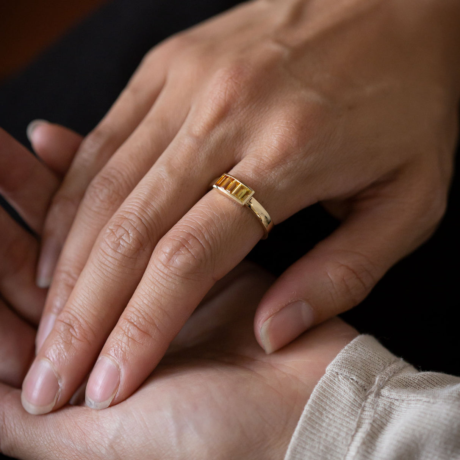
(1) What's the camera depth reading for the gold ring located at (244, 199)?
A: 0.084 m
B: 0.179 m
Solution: B
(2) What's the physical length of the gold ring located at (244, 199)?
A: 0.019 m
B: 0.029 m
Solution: A
